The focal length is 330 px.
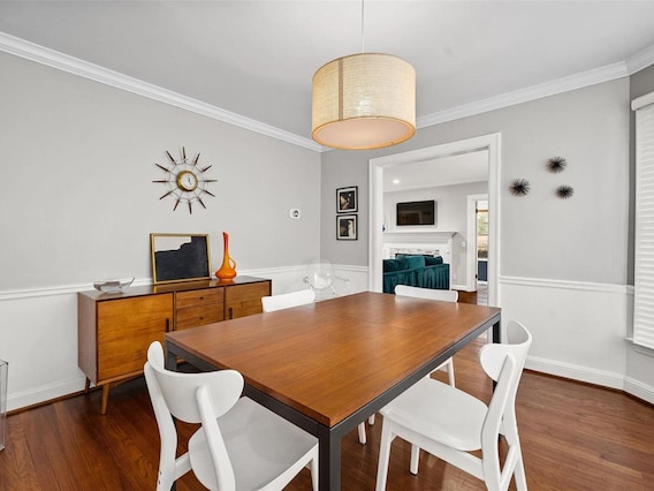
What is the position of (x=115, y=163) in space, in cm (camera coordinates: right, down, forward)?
(-173, -67, 261)

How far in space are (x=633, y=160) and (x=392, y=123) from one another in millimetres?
2152

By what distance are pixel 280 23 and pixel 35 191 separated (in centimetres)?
205

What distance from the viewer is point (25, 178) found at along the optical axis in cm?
220

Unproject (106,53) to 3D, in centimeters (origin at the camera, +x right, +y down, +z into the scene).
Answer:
(-159, -138, 229)

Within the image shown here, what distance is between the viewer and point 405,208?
8392 millimetres

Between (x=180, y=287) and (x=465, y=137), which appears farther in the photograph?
(x=465, y=137)

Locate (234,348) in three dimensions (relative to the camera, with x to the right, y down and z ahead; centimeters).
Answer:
(-36, 40, 126)

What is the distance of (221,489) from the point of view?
859 millimetres

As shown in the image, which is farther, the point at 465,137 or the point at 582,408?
the point at 465,137

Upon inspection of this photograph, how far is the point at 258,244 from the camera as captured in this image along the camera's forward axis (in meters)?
3.74

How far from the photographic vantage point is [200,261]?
10.3 feet

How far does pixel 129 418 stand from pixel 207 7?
261 cm

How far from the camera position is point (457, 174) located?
6669 mm

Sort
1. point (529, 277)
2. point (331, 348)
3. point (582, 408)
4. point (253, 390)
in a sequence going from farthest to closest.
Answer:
point (529, 277)
point (582, 408)
point (331, 348)
point (253, 390)

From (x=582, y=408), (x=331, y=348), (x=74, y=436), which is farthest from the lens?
(x=582, y=408)

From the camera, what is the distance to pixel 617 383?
8.62 ft

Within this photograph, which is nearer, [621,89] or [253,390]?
[253,390]

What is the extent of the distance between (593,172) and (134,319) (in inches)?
147

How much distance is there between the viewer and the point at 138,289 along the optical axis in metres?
2.49

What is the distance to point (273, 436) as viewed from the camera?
3.91ft

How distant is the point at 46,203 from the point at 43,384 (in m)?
1.30

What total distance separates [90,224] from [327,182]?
2.83m
